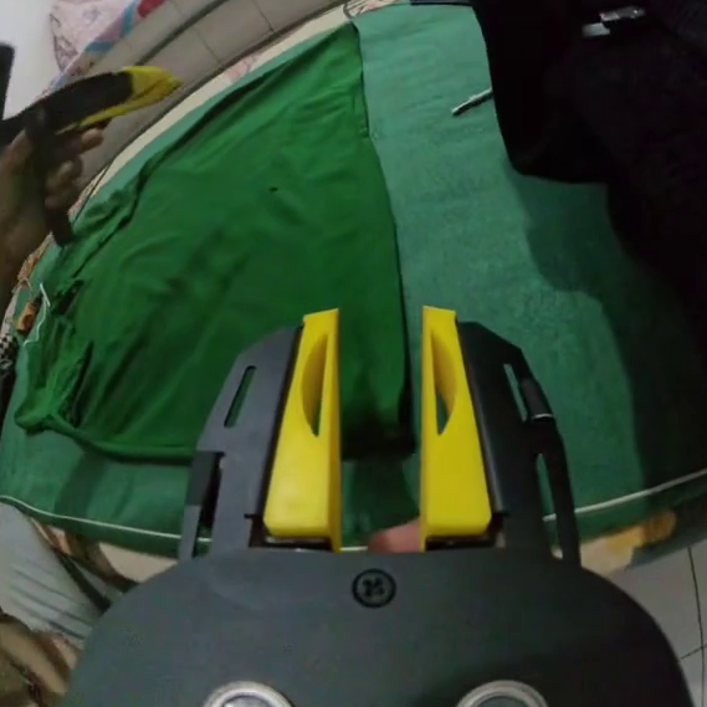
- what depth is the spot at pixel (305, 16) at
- 0.990m
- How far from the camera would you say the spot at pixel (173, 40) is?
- 0.959m
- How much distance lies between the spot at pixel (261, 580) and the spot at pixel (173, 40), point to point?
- 1.753m
